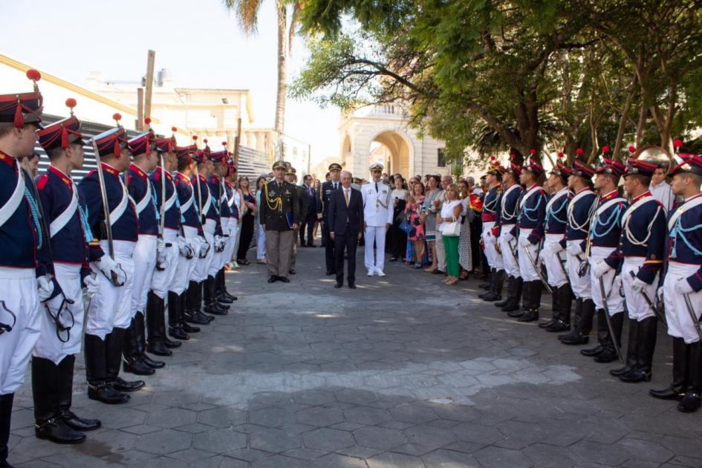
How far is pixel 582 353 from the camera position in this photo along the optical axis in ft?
21.7

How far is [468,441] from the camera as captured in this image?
4.21m

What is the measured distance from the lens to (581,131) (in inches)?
672

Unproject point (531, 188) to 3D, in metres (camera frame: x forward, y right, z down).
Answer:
(8.34, 2.48, -0.63)

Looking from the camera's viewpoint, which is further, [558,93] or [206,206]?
[558,93]

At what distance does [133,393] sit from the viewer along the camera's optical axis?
5129 mm

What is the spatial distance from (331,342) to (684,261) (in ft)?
12.1

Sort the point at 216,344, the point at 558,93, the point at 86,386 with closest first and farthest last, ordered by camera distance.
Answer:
the point at 86,386 → the point at 216,344 → the point at 558,93

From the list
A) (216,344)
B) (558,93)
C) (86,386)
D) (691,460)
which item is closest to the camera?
(691,460)

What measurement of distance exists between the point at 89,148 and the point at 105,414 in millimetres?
5429

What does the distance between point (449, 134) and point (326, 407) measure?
1555cm

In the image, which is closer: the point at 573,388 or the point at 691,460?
the point at 691,460

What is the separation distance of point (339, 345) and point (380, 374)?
1.16m

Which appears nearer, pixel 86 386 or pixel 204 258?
pixel 86 386

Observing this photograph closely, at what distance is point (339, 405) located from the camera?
486cm

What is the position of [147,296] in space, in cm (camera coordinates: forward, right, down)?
(626, -210, 64)

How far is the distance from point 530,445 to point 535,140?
11027mm

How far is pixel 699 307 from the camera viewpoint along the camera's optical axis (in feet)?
16.3

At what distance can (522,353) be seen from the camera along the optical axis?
662 centimetres

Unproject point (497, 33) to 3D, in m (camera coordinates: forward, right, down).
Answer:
(8.20, 1.98, -2.72)

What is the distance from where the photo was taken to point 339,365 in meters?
6.02

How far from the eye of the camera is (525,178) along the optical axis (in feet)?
28.0

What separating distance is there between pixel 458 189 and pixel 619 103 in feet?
15.8
